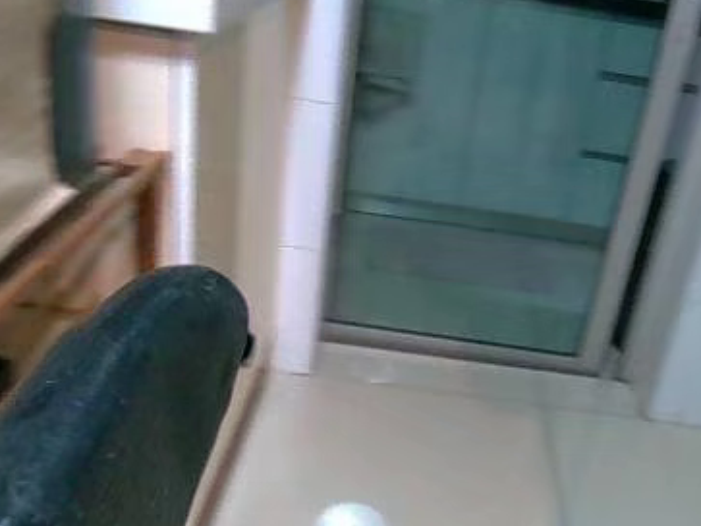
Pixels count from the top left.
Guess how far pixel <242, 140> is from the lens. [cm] It's roughly 95.6 centimetres from the lens.
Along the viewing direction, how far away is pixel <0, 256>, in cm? Roughly 53.7 centimetres.
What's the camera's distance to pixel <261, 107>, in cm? Pixel <261, 107> sits about 102.5 centimetres away.
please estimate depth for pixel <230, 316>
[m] Around 0.099 metres.
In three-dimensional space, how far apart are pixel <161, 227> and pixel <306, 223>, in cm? 48.6 centimetres or so.
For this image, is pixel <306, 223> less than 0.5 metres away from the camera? No.
